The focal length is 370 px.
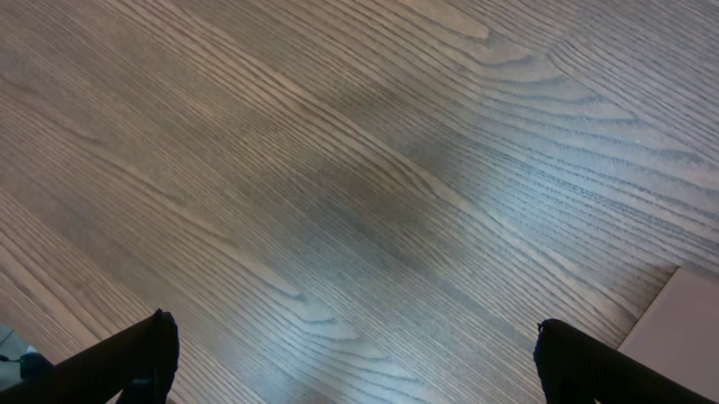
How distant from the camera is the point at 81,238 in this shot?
40.1 centimetres

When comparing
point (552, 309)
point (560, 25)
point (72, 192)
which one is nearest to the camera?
point (560, 25)

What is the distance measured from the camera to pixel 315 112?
331mm

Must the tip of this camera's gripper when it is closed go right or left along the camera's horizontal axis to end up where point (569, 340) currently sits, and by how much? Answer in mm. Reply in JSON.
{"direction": "right", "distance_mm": 47}

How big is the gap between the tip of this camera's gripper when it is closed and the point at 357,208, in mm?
238

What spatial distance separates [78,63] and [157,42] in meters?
0.100

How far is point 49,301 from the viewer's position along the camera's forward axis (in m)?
0.419

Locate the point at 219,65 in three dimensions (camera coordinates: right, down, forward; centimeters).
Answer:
(-13.5, -13.2, 34.7)

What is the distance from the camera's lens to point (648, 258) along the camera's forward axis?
28.6 centimetres

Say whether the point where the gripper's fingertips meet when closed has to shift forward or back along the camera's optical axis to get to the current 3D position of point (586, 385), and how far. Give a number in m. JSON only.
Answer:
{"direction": "back", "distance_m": 0.020}

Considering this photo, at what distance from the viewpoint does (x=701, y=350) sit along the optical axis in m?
0.284

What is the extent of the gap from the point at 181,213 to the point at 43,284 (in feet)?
0.684

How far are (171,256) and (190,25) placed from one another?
0.760 ft

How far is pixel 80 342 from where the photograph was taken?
0.416 metres

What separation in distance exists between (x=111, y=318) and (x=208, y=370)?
0.128 metres

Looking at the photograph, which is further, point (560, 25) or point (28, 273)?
point (28, 273)

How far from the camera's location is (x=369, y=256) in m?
0.334

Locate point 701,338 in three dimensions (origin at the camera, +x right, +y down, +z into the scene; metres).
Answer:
(0.266, 0.105, 0.283)

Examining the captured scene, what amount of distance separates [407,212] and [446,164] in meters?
0.054

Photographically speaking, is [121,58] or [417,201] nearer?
[417,201]

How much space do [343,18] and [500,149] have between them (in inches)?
6.95

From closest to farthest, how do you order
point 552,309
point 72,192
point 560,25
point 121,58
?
point 560,25 < point 552,309 < point 121,58 < point 72,192

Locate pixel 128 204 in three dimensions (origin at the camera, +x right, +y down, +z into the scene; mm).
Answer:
(-246, 1, 383)

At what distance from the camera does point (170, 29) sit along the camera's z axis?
354 millimetres

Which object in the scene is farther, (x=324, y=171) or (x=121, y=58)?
(x=121, y=58)

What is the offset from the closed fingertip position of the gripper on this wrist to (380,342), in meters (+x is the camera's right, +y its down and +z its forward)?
(0.019, 0.096, 0.245)

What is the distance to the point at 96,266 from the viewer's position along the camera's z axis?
400 millimetres
